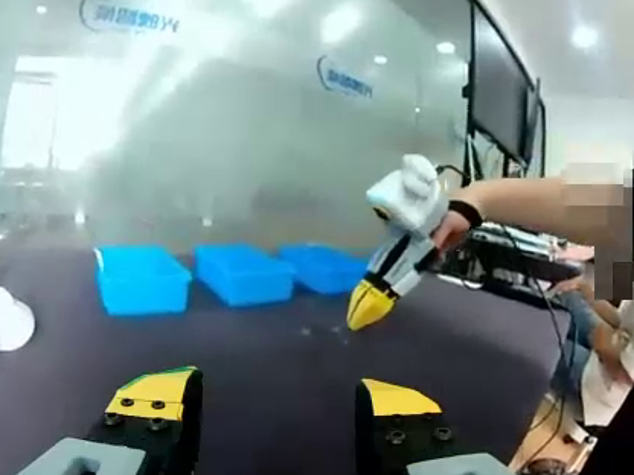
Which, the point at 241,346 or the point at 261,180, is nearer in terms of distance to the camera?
the point at 241,346

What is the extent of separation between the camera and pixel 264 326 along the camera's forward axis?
408mm

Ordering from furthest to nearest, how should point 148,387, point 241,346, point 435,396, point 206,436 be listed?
point 241,346 → point 435,396 → point 206,436 → point 148,387

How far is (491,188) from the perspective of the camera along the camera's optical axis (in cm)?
35.8

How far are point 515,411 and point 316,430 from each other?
8.52 inches

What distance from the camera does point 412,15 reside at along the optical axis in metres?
1.073

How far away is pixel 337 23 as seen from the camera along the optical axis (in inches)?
33.28

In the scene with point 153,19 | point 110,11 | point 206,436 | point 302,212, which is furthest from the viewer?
point 302,212

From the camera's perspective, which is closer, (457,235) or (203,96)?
(457,235)

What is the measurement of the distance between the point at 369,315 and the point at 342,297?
20.5cm

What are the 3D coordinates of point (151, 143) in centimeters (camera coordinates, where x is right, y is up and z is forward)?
(-34.8, 20.3, 60.0)

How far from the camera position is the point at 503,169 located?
1.265 m

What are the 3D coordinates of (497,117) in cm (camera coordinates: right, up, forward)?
(58.0, 37.3, 85.2)

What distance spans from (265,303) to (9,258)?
53.3cm

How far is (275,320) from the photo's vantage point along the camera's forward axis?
430 millimetres

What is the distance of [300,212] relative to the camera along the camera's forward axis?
0.905 m

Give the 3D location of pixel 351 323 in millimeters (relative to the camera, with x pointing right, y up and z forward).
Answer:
(43, -104, 379)

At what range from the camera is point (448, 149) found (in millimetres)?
1397

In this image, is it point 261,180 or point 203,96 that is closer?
point 203,96

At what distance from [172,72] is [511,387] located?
820 millimetres

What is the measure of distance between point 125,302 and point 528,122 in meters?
1.456

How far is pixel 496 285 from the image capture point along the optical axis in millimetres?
737

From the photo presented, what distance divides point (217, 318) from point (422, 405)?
363 mm
